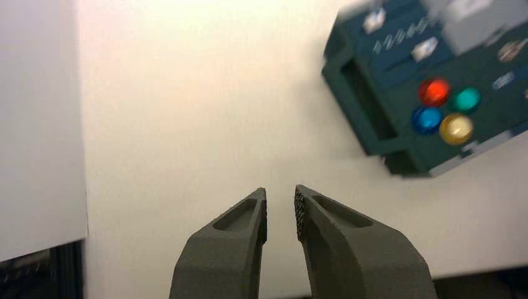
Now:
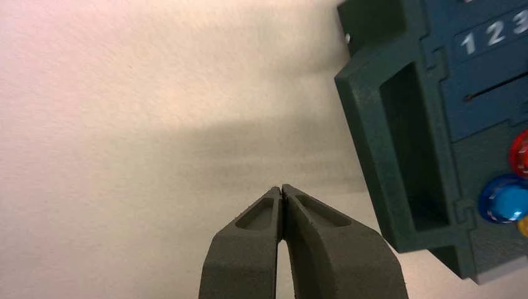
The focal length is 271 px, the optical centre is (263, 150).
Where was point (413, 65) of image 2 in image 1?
[353, 59]
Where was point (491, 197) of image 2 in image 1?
[416, 118]
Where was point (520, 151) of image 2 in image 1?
[424, 93]
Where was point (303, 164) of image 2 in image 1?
[317, 139]
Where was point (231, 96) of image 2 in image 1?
[269, 102]
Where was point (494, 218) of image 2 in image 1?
[422, 131]
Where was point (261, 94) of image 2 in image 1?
[286, 100]
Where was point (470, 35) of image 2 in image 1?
[376, 43]
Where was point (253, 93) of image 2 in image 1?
[282, 100]
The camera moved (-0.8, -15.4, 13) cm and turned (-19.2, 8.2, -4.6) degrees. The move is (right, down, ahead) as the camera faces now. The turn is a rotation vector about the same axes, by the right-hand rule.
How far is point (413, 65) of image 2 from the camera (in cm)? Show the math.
In image 1: (353, 59)
Lens distortion: small
With the camera's turn undone = (353, 59) rotated by (19.2, -8.2, 4.6) degrees = (336, -45)
Parallax in y = -45 - 65 = -110 px
Pixels from centre = -45 - 150 = -195 px
Depth = (focal length * move down - pixels from centre * move ahead) / parallax = (271 * (-15.4) - (-195) * 13) / (-110) = (-4173.4 - (-2535)) / (-110) = -1638.4 / (-110) = 14.9 cm
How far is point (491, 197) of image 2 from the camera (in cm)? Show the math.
In image 1: (416, 118)
Lens distortion: small
With the camera's turn undone = (416, 118) rotated by (19.2, -8.2, 4.6) degrees = (385, 36)
Parallax in y = 36 - 197 = -161 px
Pixels from centre = 36 - 150 = -114 px
Depth = (focal length * move down - pixels from centre * move ahead) / parallax = (271 * (-15.4) - (-114) * 13) / (-161) = (-4173.4 - (-1482)) / (-161) = -2691.4 / (-161) = 16.7 cm
